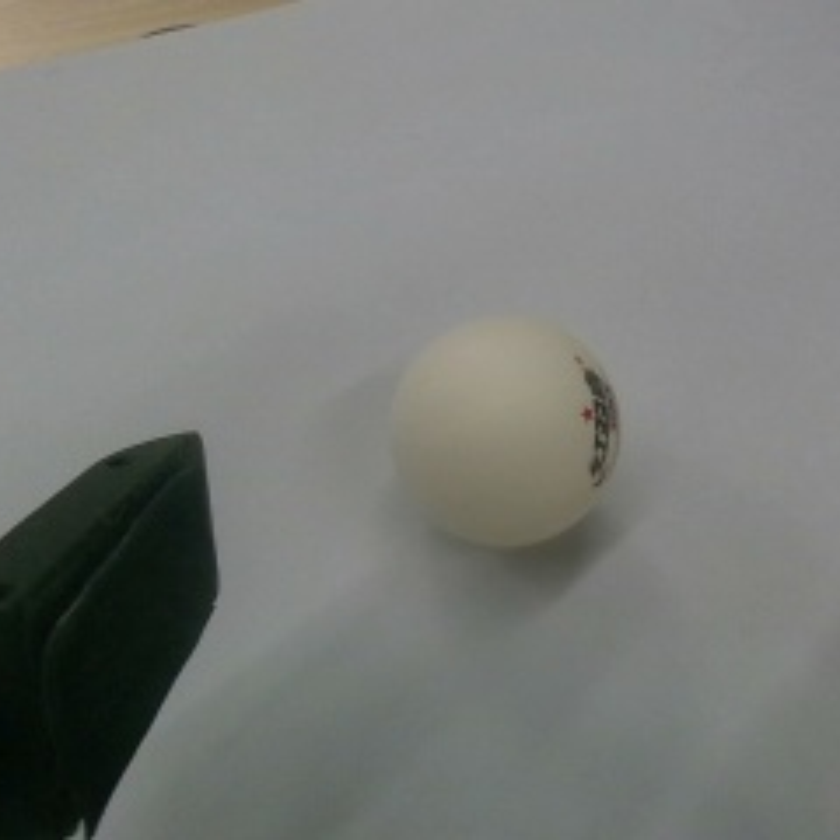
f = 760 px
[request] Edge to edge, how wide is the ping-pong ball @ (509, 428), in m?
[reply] ~0.036 m
